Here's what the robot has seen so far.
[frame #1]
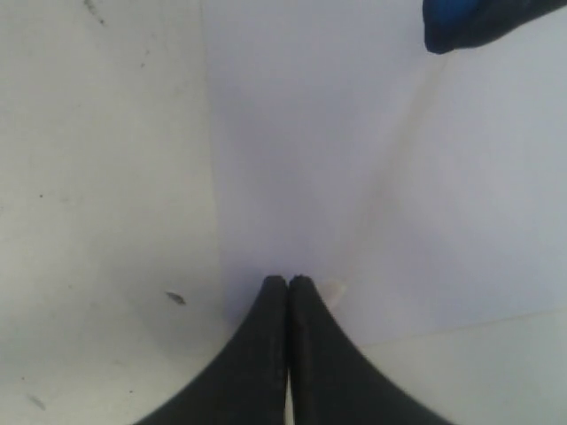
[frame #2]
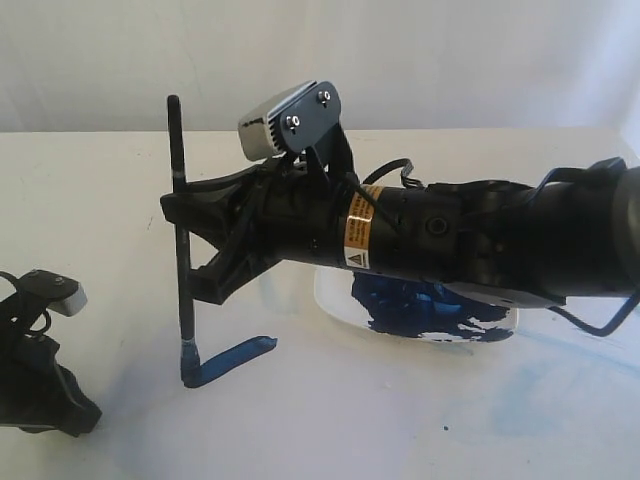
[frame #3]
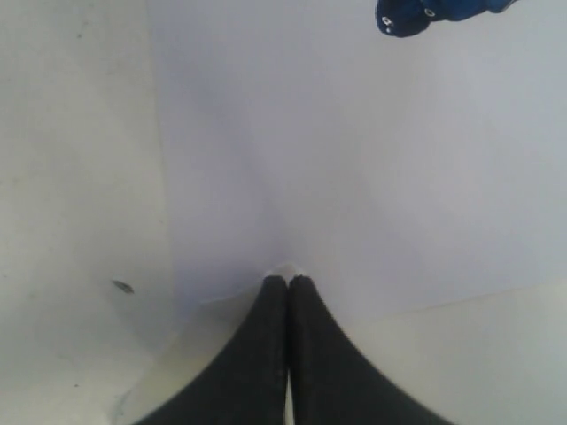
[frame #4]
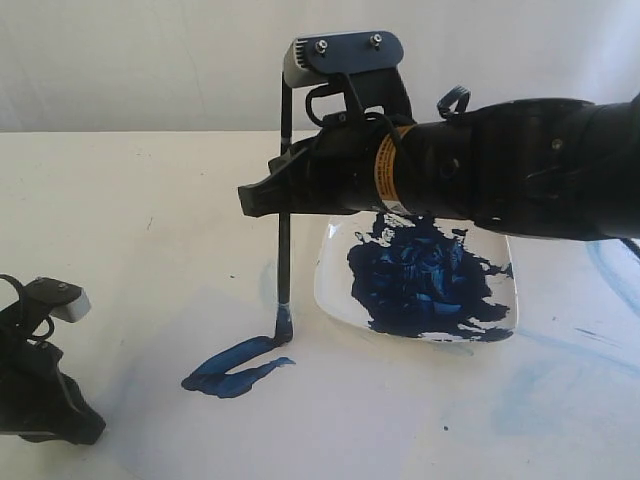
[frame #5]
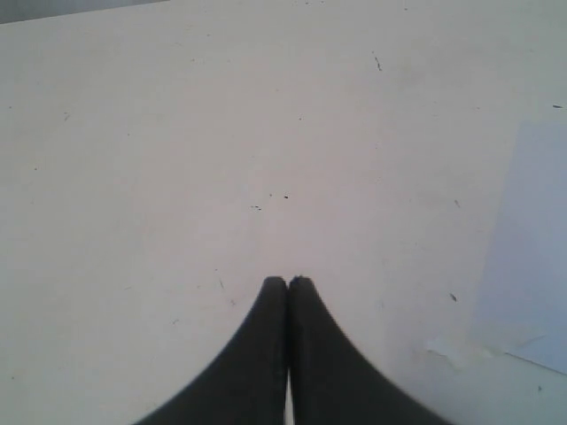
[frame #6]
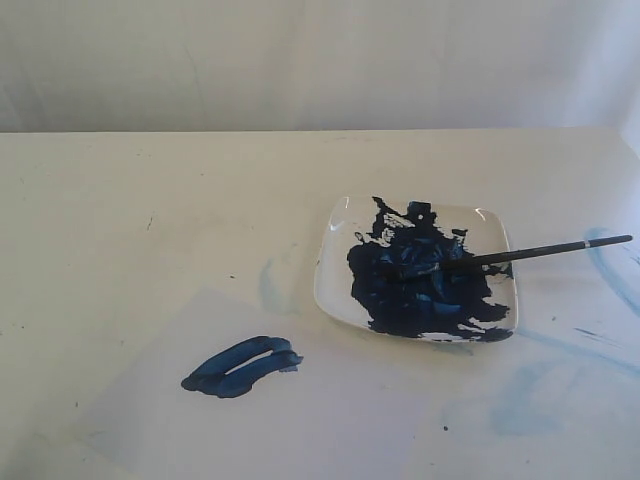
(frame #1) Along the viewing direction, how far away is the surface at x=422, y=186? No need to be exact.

about 139 millimetres

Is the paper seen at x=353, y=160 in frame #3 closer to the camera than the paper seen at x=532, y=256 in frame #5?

yes

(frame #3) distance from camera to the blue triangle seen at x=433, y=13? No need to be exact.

about 137 millimetres

